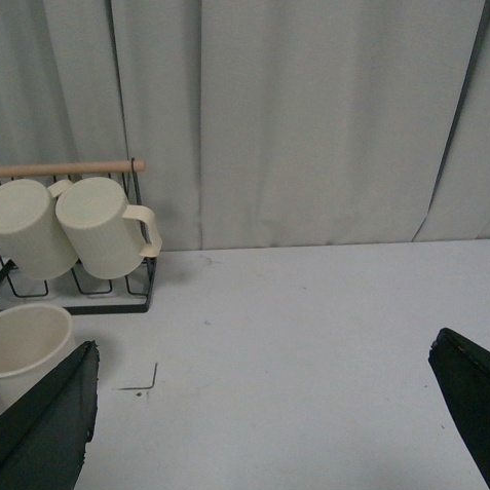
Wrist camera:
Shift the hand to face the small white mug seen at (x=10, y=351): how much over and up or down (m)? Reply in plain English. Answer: Move 0.208 meters left and 0.213 meters down.
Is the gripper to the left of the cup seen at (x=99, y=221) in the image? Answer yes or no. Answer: no
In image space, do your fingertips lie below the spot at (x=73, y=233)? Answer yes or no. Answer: Yes.
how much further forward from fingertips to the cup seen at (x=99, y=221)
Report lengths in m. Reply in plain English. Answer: It's 0.301 meters.
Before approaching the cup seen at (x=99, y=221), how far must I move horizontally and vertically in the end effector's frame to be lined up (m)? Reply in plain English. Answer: Shift 0.127 meters left and 0.113 meters down.
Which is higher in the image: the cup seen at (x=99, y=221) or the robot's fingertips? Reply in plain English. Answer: The cup seen at (x=99, y=221) is higher in the image.
